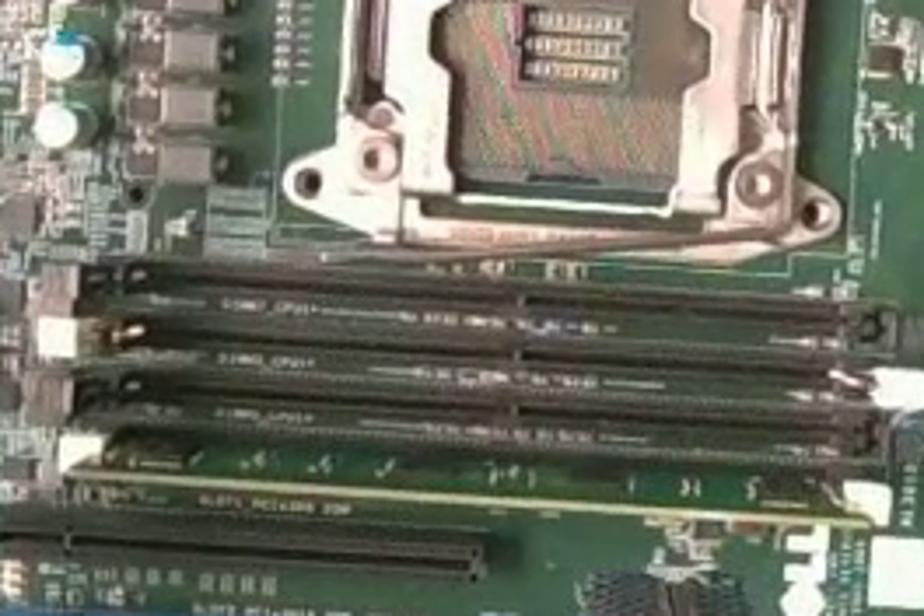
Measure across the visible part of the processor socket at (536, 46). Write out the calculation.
Real size ≈ 8.4 cm
Opposite edges: (344, 37), (798, 60)
Apparent size = √((798 − 344)² + (60 − 37)²) = 455 px
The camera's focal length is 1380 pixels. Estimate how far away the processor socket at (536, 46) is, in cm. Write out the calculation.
Depth = focal length × real size ÷ apparent size = 1380 × 8.4 ÷ 455 = 25.5 cm
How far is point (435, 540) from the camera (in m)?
0.257
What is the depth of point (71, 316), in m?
0.248
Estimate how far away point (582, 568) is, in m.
0.264
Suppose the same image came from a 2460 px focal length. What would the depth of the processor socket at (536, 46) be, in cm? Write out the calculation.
Depth = focal length × real size ÷ apparent size = 2460 × 8.4 ÷ 455 = 45.4 cm
